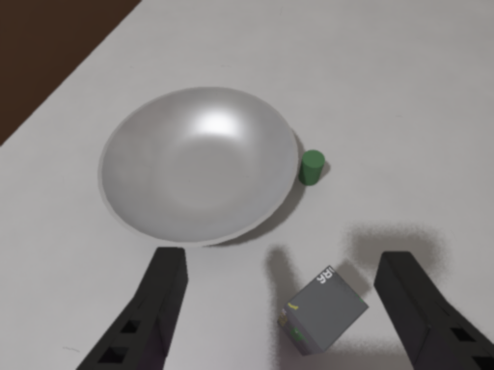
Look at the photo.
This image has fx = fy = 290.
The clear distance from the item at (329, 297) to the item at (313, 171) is 8.5 cm.
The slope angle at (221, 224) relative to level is 35 deg.
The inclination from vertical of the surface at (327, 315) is 90 deg.
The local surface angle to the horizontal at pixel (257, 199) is 36 deg.
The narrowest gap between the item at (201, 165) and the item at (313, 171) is 0.8 cm.
